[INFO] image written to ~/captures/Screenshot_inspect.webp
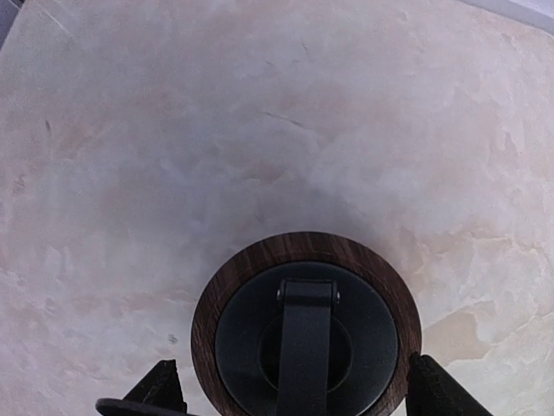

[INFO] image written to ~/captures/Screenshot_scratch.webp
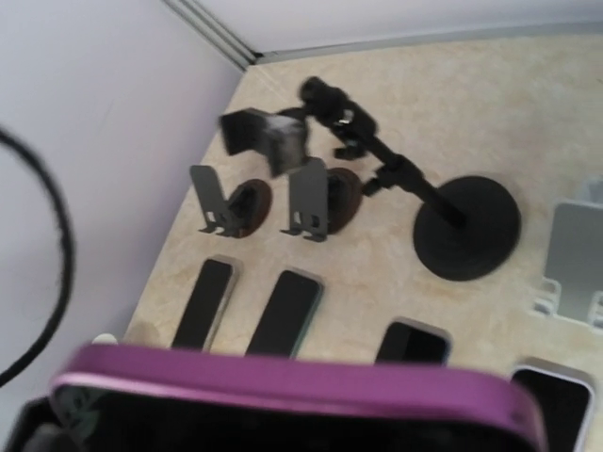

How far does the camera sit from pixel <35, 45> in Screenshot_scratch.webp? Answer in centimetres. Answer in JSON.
{"result_cm": 64.3}

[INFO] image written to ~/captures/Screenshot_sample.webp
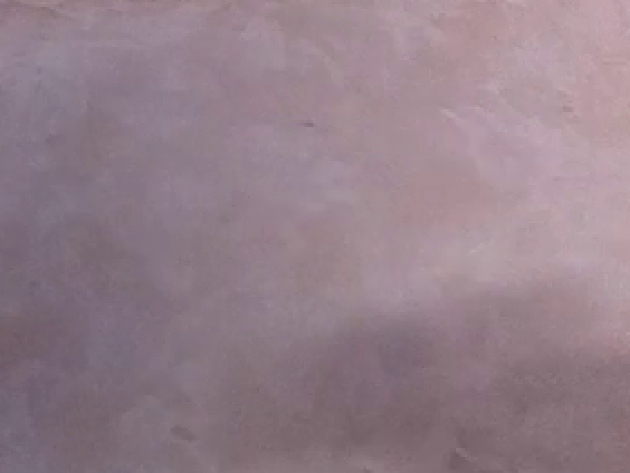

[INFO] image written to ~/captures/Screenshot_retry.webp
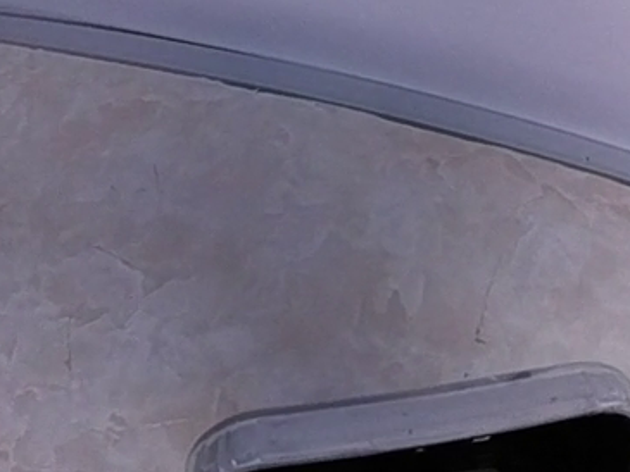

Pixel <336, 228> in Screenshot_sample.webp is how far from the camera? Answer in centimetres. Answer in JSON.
{"result_cm": 21.1}

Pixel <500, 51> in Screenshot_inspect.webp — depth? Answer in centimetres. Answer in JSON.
{"result_cm": 16.2}

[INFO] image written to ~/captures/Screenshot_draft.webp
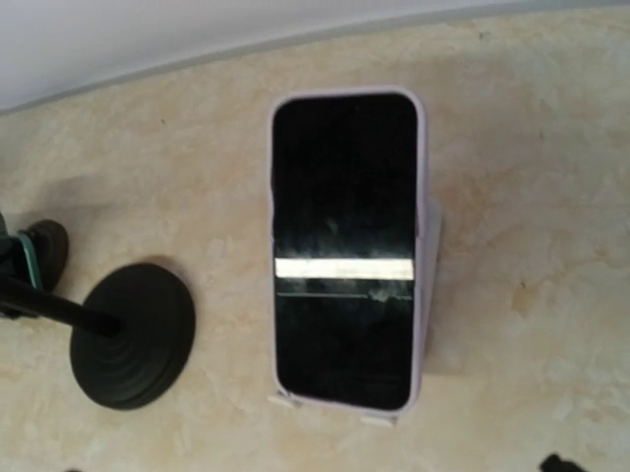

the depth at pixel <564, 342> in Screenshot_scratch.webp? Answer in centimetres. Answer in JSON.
{"result_cm": 37.4}

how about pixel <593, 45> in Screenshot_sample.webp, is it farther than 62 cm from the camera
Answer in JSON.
{"result": false}

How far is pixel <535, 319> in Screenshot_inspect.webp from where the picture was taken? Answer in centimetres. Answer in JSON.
{"result_cm": 14.3}

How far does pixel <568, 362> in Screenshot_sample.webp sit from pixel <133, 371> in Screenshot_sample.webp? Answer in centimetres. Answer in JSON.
{"result_cm": 11.9}

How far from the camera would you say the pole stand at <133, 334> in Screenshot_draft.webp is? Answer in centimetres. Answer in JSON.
{"result_cm": 34.1}

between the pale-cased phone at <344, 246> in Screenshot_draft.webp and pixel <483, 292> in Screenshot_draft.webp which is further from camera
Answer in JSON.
{"result": "pixel <483, 292> in Screenshot_draft.webp"}

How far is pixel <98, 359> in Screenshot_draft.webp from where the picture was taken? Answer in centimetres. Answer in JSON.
{"result_cm": 34.4}

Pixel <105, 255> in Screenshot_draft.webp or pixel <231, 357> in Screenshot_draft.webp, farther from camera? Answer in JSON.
{"result": "pixel <105, 255> in Screenshot_draft.webp"}

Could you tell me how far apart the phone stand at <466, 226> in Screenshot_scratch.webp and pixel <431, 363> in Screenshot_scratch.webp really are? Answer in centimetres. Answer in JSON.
{"result_cm": 13.7}

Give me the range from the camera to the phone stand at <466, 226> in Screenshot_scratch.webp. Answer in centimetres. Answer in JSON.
{"result_cm": 46.0}

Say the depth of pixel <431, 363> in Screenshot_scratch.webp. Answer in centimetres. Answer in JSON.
{"result_cm": 43.5}

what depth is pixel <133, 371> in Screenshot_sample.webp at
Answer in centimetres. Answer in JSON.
{"result_cm": 18.4}

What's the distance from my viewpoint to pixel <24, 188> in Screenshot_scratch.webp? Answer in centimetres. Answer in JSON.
{"result_cm": 66.9}

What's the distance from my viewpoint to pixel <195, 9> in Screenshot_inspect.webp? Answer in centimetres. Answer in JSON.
{"result_cm": 18.0}

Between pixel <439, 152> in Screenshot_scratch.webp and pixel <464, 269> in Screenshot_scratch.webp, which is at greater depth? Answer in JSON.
{"result": "pixel <439, 152> in Screenshot_scratch.webp"}

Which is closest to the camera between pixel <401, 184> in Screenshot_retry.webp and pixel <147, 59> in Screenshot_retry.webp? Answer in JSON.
{"result": "pixel <401, 184> in Screenshot_retry.webp"}

